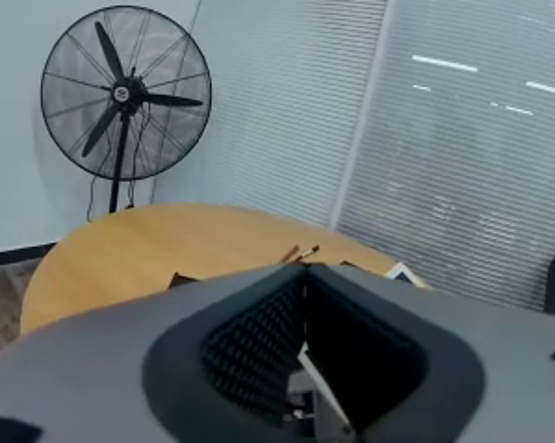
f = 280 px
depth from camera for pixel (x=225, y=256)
Maybe 76.4 centimeters.
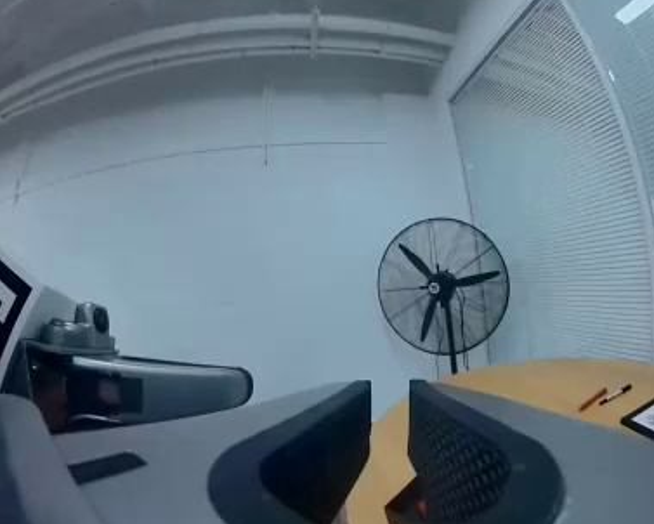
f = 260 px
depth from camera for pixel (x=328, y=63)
Maybe 189.7 centimeters.
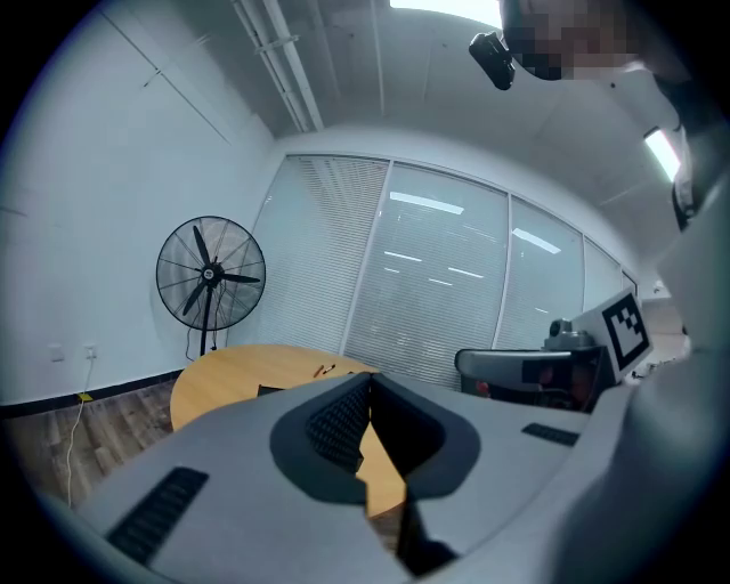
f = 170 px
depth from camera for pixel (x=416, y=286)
Maybe 121.9 centimeters.
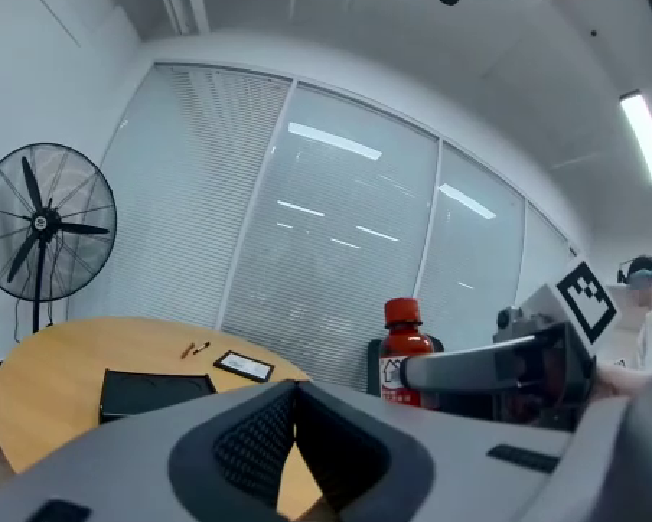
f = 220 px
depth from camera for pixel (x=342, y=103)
Maybe 135.5 centimeters.
